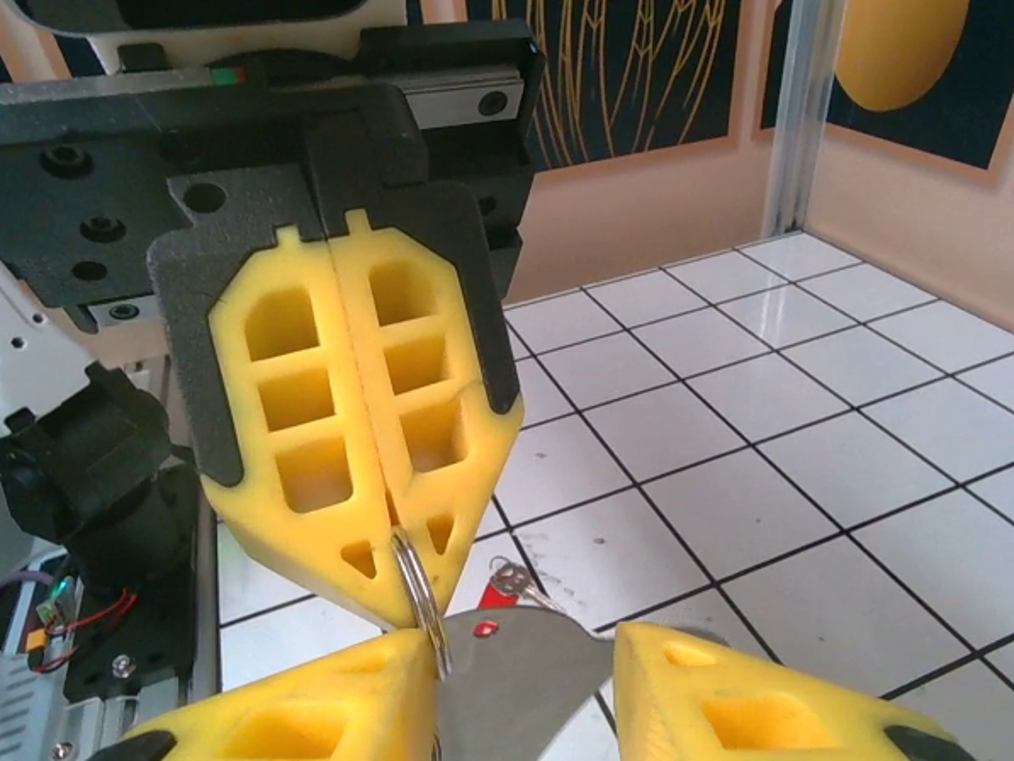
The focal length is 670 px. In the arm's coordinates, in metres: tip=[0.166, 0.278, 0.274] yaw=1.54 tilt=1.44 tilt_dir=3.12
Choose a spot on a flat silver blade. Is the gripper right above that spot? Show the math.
Flat silver blade: pixel (510, 712)
Going straight down, the gripper lands: below the image
Error right in the image ≈ -0.021 m
Error up in the image ≈ 0.150 m
Image right, in the arm's axes = (cos(yaw), sin(yaw)) = (cos(1.54), sin(1.54)) = (0.031, 1.000)
Image up, in the arm's axes = (-sin(yaw), cos(yaw)) = (-1.000, 0.031)
Move = error right × image right + error up × image up = -0.021 × (0.031, 1.000) + 0.150 × (-1.000, 0.031) = (-0.151, -0.016) m
Target = tip + move = (0.166, 0.278) + (-0.151, -0.016) = (0.015, 0.262) m
Distance to move = √((-0.151)² + (-0.016)²) = 0.152 m
Lined up (within 0.02 m)? 0.152 ≥ 0.02, so no
